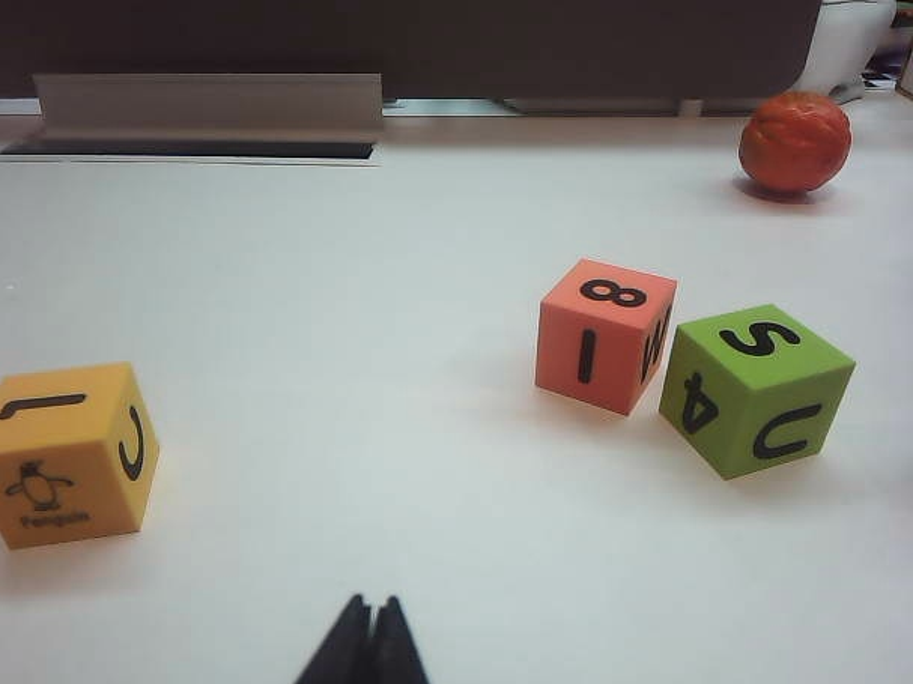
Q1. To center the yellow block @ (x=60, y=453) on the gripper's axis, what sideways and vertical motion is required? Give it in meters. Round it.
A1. 0.13 m left, 0.08 m down

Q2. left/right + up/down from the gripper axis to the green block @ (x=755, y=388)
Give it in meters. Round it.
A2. 0.13 m right, 0.07 m down

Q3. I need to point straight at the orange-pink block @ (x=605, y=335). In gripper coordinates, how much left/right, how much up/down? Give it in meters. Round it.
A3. 0.08 m right, 0.07 m down

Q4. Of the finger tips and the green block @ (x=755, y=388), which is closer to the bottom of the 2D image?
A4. the finger tips

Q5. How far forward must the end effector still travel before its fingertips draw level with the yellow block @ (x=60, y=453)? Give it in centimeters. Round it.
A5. 13 cm

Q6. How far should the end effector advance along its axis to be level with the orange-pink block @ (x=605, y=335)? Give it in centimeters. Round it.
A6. 21 cm

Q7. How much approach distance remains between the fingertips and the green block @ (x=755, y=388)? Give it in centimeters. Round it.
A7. 16 cm

